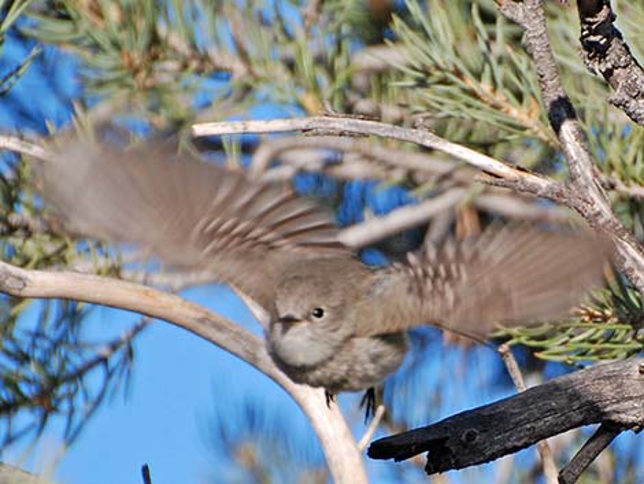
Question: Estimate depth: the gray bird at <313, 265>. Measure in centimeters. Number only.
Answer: 75.5

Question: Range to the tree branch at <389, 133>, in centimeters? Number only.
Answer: 58.2

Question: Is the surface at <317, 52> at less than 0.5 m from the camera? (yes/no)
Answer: No

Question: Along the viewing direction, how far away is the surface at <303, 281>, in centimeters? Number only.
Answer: 75.3

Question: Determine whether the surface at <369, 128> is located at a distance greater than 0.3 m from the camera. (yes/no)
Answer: Yes

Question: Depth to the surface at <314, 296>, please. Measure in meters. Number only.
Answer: 0.754

